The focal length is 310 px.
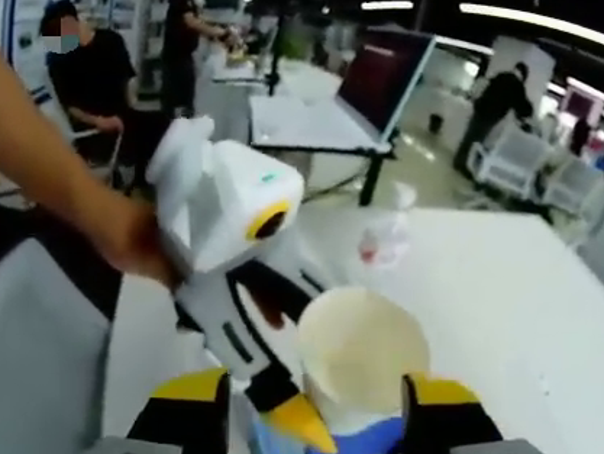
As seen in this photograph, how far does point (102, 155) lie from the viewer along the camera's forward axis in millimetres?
1255

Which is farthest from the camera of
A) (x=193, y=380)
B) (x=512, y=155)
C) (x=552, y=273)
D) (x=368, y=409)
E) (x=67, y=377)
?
(x=512, y=155)

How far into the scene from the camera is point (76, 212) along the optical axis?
17.4 centimetres

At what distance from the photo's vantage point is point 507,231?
704mm

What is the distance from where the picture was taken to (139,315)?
34.9 cm

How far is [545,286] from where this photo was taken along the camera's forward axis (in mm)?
531

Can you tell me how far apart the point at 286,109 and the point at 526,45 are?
5.235 metres

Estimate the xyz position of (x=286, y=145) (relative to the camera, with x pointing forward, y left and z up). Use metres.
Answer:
(0.521, 0.028, 0.141)

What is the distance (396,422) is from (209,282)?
263 millimetres

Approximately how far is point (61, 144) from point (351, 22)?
17.738 feet

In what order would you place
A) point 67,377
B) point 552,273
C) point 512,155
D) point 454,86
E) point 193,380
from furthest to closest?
point 454,86 → point 512,155 → point 552,273 → point 67,377 → point 193,380

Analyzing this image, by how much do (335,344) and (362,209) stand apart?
1.738 ft

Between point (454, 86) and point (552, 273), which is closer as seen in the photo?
point (552, 273)

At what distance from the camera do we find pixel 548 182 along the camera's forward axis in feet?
6.587

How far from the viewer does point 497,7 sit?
10.193 ft

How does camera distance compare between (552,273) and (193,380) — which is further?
(552,273)

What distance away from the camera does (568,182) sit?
75.35 inches

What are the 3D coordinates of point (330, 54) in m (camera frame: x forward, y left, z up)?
(4.572, -0.466, 2.903)

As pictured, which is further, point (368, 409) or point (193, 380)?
point (368, 409)

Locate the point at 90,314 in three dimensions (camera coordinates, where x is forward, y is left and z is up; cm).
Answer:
(30.2, 26.1, -10.3)

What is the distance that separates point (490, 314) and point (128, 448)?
1.793 ft

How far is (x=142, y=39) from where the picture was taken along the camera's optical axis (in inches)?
125.29

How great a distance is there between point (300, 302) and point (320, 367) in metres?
0.078
